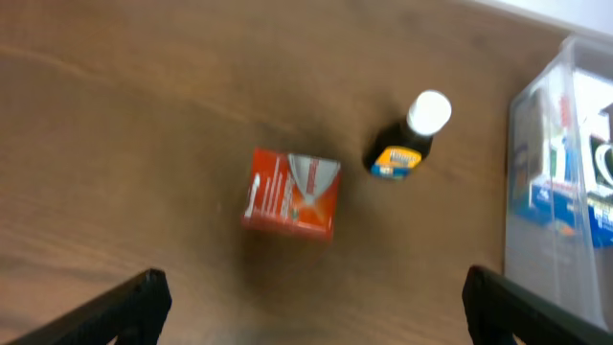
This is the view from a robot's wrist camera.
<question>If someone wrote a plus sign in front of their answer for the length of the box at (294, 180) minus the length of the white cap at (428, 115), did they err?</question>
<answer>no</answer>
<question>Is the arm less likely to bump nearby things while moving the box at (294, 180) than while moving the white cap at (428, 115)?</question>
<answer>no</answer>
